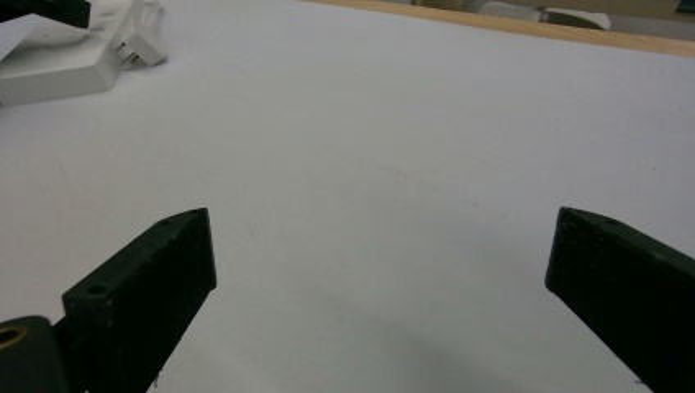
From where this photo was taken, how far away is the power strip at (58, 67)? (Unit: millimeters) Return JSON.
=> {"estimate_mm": 290}
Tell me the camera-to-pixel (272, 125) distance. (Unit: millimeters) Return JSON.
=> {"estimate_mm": 252}
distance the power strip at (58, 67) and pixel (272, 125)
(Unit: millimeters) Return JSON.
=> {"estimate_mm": 197}
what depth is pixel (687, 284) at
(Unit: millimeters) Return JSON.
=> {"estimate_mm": 61}
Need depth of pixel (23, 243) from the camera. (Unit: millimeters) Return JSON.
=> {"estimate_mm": 189}
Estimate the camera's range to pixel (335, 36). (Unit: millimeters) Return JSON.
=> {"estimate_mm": 358}
